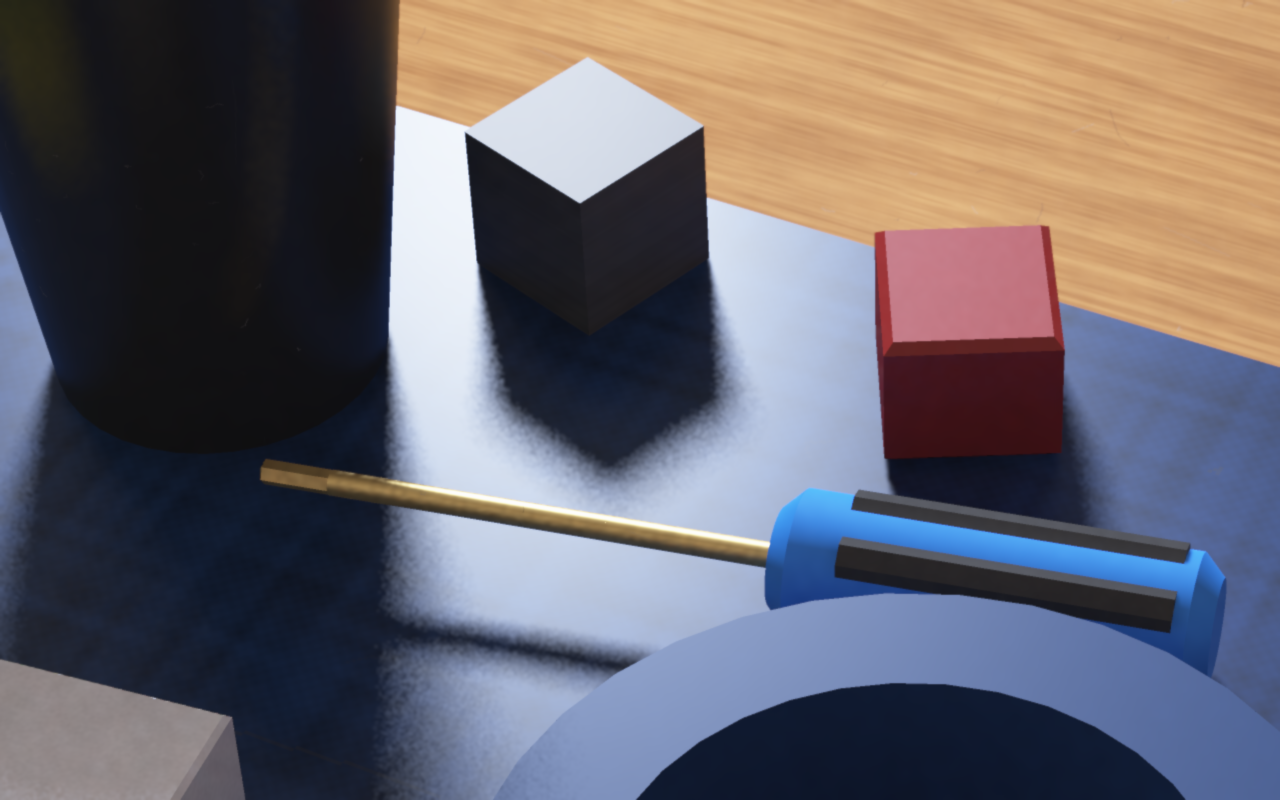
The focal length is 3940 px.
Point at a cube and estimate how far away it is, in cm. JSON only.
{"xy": [588, 194], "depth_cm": 57.0}
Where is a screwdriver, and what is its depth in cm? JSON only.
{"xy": [888, 554], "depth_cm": 51.7}
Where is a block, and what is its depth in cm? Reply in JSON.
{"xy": [968, 342], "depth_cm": 54.6}
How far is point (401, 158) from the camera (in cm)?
61.9
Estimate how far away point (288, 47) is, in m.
0.52
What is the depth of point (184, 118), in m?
0.52
